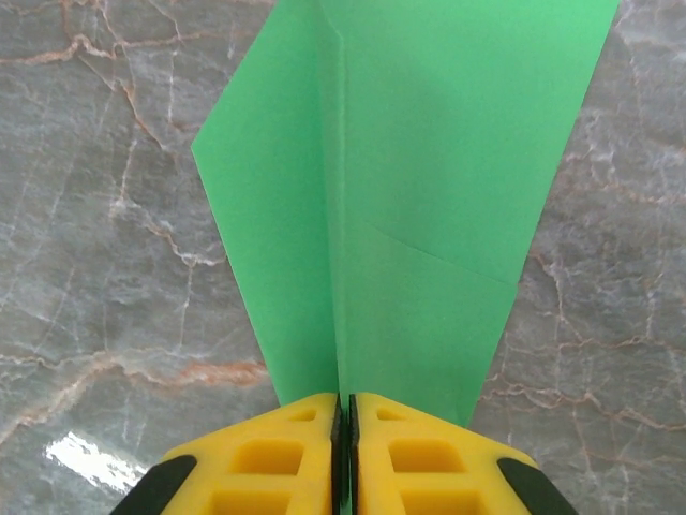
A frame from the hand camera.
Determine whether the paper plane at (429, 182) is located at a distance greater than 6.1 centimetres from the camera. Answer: yep
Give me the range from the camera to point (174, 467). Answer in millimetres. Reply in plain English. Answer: Along the camera's viewing axis, point (174, 467) is 61 millimetres out.
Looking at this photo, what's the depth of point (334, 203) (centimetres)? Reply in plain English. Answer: In this image, the depth of point (334, 203) is roughly 11.1 centimetres.
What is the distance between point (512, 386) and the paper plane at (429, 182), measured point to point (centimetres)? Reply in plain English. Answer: The Euclidean distance from point (512, 386) to the paper plane at (429, 182) measures 5.6 centimetres.
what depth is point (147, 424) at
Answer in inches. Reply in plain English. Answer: Point (147, 424) has a depth from the camera of 4.0 inches.
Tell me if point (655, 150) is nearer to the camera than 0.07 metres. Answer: nope
